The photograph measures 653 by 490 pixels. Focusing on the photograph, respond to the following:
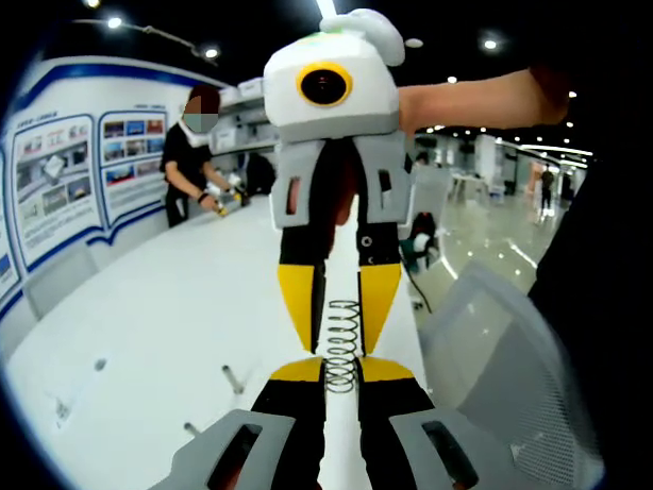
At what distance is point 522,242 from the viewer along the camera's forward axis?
2811 mm

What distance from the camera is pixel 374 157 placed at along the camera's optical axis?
0.124 meters

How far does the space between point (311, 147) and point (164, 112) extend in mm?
2872

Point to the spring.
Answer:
(341,334)

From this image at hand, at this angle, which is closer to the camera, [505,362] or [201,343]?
[505,362]

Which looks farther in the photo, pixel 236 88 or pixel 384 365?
pixel 236 88

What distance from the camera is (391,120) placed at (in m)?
0.112

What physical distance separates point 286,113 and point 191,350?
40.8cm

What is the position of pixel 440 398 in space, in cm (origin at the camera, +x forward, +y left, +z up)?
(24.5, -16.8, -22.6)

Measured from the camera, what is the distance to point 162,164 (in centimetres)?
104.1

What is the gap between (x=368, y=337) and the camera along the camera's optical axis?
102 mm

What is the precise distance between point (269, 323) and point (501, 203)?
601.9 cm

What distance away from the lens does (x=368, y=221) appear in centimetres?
11.4

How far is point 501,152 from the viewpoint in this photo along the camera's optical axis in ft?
14.168

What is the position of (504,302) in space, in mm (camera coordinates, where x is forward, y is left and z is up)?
(224, -236, -75)

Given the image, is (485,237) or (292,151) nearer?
(292,151)

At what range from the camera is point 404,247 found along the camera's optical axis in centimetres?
104.6

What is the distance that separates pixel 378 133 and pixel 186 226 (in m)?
1.265
